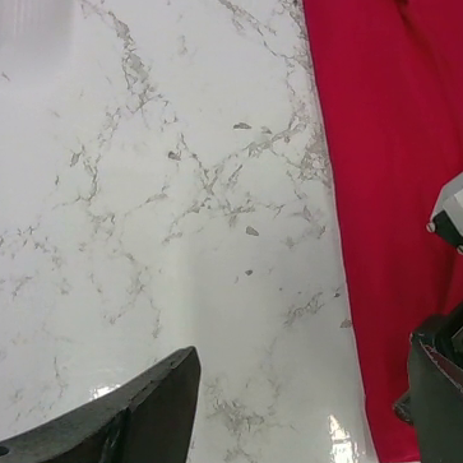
Measured only along the gripper's pointing direction, how far away from the fingertips is the cloth located at (x=415, y=98), in centimetres? 34.2 centimetres
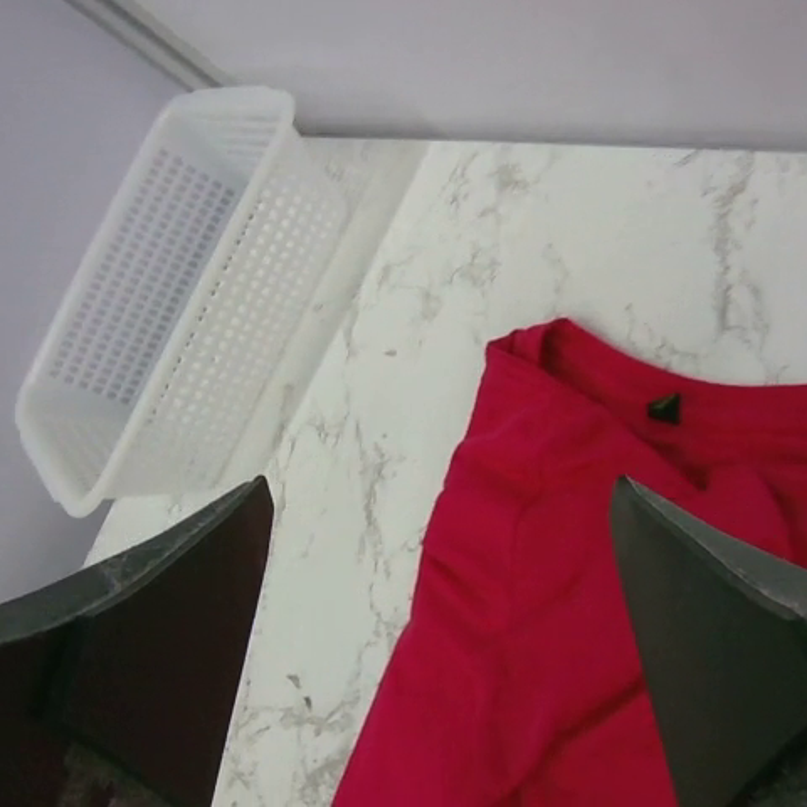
Measured only along the gripper's pointing direction, how far away from the fingertips is the small dark label, in centimetres? 12.2 centimetres
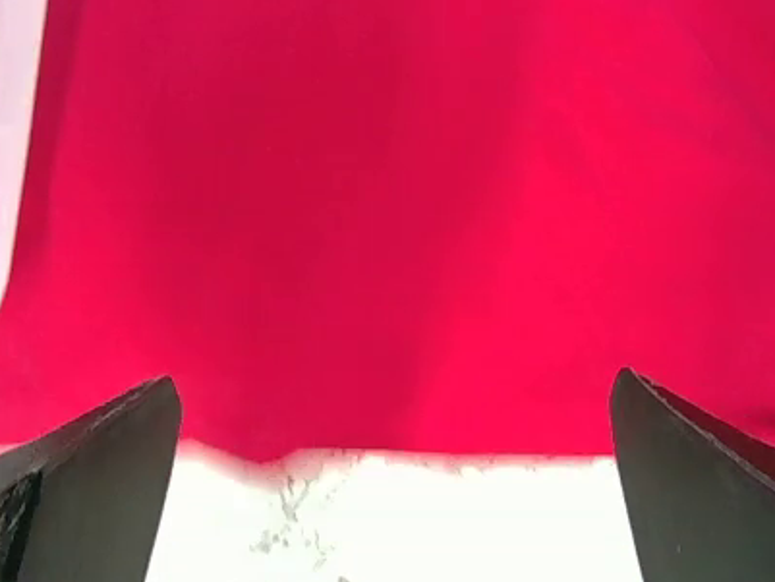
Measured only along the gripper's pointing direction, how far away from the fingertips is the cloth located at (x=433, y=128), in centimetres? 20.8 centimetres
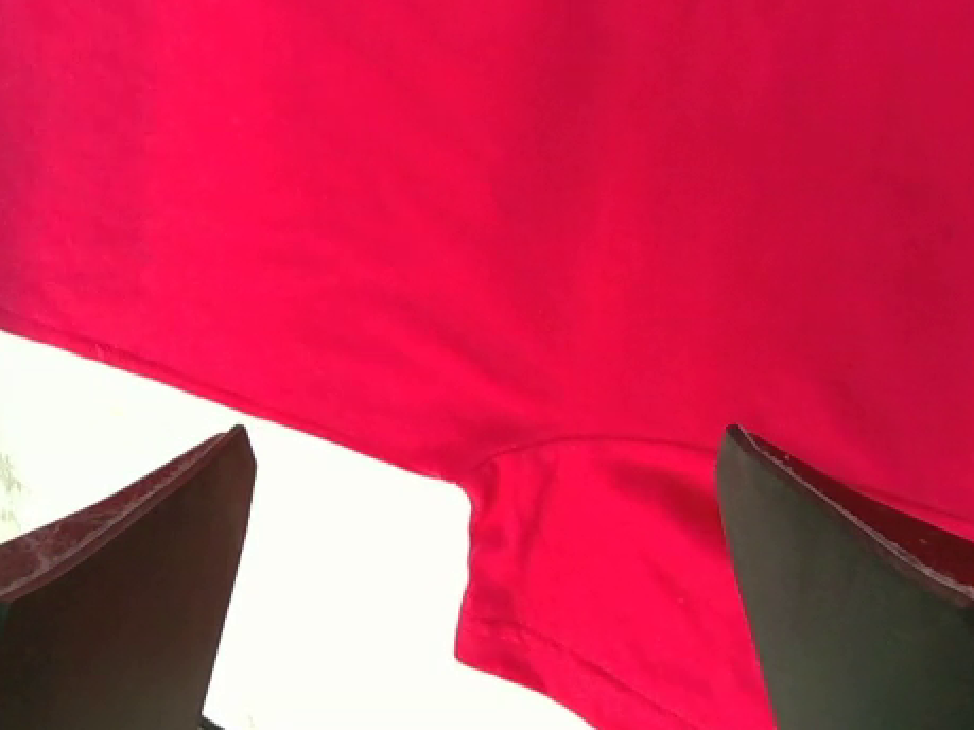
Measured only along the gripper's pointing direction, how far away from the fingertips is the cloth located at (x=512, y=160), in centimetres? 12.6 centimetres
